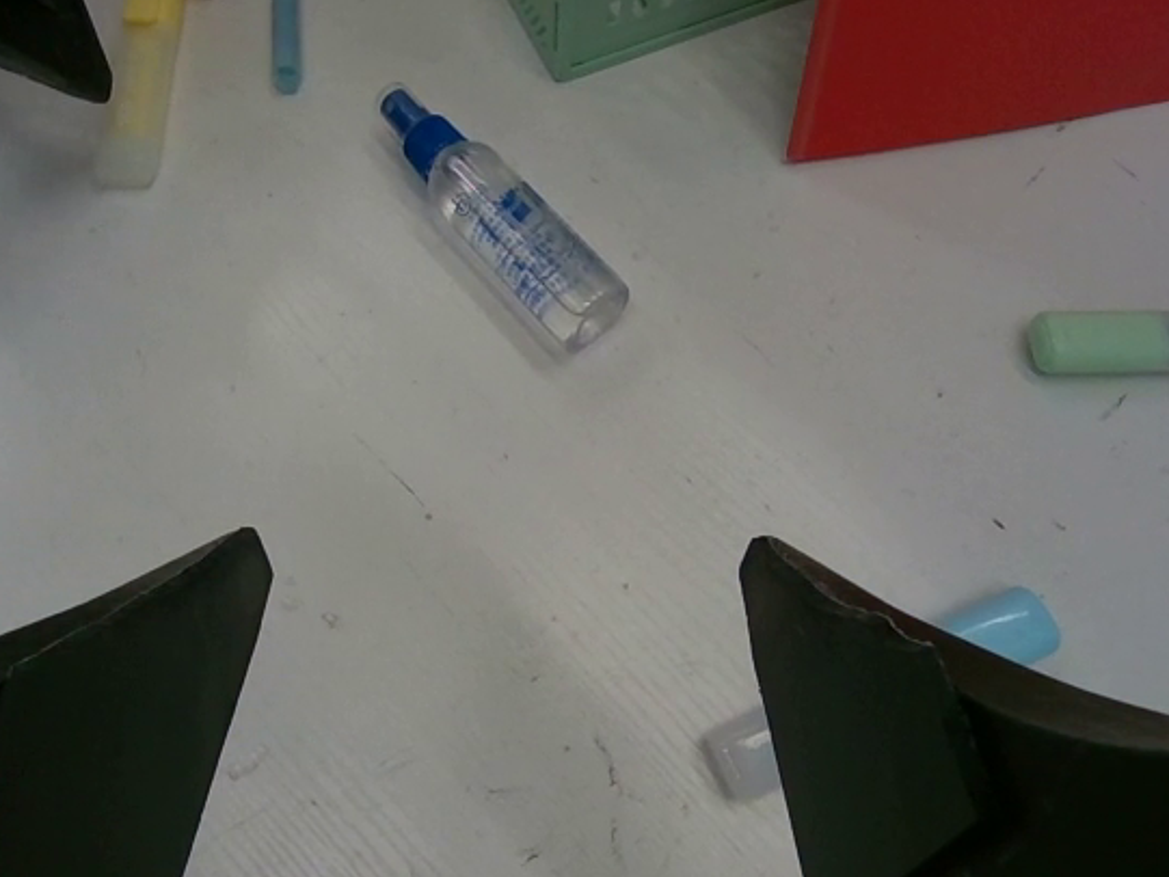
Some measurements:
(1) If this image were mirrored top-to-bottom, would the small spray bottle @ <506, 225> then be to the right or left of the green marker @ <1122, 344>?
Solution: Left.
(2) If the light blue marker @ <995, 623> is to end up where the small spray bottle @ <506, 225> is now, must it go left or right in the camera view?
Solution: Left.
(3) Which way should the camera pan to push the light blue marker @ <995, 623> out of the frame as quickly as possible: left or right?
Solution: Left.
